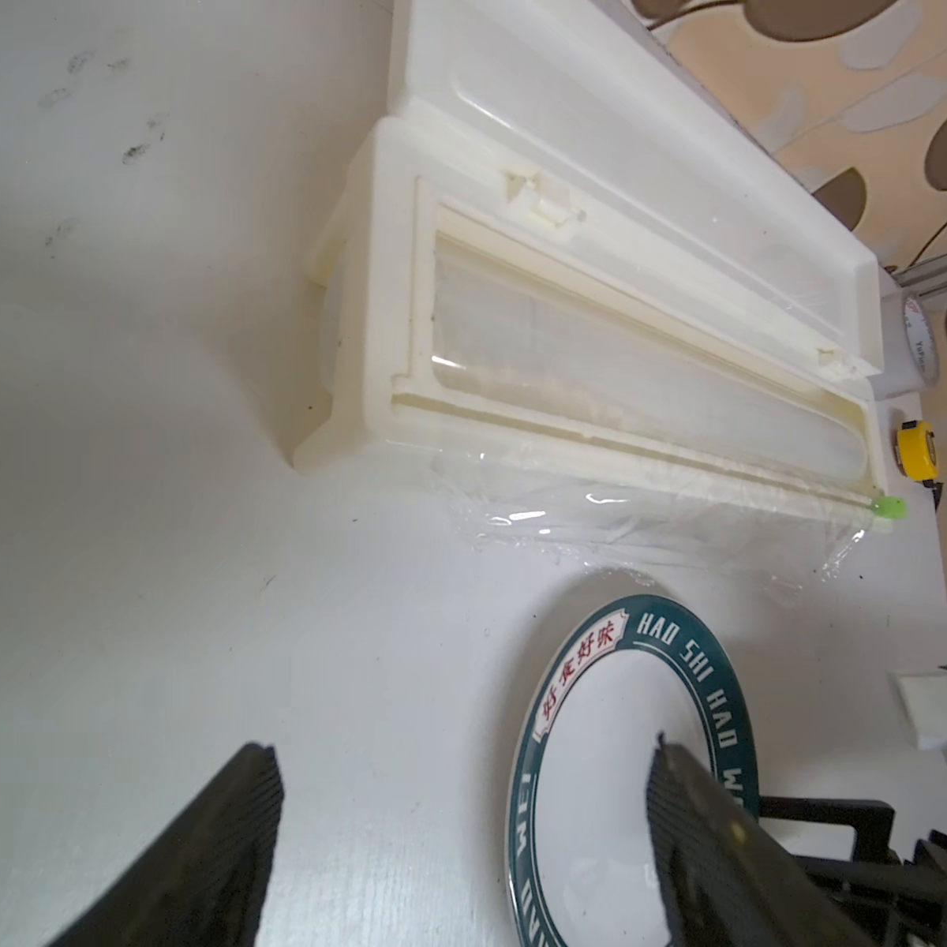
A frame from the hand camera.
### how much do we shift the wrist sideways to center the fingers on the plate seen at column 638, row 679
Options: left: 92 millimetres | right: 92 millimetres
right: 92 millimetres

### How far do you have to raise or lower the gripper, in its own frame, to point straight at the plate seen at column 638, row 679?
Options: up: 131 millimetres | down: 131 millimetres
down: 131 millimetres

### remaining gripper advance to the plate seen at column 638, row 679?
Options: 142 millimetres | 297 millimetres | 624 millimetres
142 millimetres

